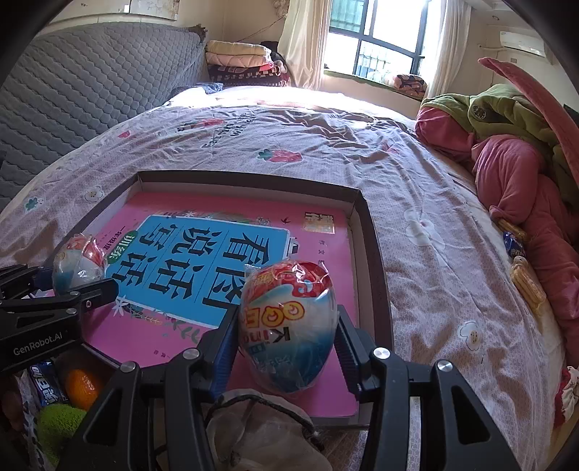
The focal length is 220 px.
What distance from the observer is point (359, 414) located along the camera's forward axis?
9.3cm

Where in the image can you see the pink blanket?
[524, 188]

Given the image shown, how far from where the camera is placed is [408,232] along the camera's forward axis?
237 mm

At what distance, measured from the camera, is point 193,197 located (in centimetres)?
25.0

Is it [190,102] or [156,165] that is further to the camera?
[190,102]

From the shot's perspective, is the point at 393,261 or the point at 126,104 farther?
the point at 126,104

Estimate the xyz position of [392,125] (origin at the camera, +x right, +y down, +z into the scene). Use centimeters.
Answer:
(37.6, -46.0, 63.8)

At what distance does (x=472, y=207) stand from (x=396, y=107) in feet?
8.431

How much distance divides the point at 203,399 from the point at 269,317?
0.044 meters

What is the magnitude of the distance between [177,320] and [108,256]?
0.120m

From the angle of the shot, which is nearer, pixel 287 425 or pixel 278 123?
pixel 287 425

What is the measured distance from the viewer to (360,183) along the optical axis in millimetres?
309

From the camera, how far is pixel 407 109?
2.032 metres

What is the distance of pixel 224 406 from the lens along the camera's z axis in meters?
0.092

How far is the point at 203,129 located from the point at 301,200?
13.82 inches

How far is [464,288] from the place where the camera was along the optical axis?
0.182 meters

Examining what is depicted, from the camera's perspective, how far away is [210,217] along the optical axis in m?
0.223

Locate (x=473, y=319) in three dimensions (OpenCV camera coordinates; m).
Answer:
(0.180, 0.063, 0.153)
